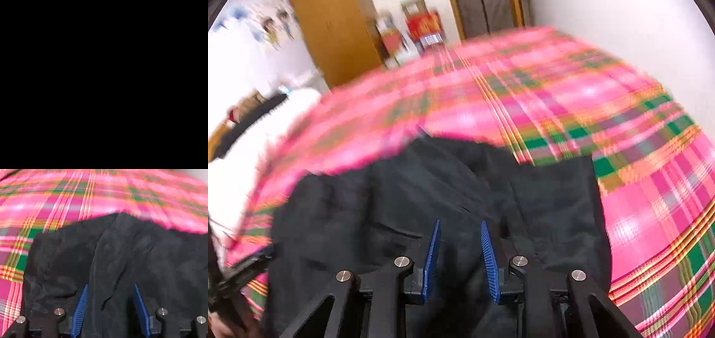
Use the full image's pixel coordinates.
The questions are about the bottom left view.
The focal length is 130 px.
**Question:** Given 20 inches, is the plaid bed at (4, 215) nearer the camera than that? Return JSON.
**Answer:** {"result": true}

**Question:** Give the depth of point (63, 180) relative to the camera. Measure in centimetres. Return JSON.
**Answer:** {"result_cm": 46.3}

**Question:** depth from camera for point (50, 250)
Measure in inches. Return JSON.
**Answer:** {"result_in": 6.6}

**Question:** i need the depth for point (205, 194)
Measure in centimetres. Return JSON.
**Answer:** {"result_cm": 59.0}

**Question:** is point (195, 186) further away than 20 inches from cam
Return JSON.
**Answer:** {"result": true}

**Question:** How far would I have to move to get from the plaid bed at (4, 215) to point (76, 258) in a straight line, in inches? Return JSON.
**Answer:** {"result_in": 12.1}

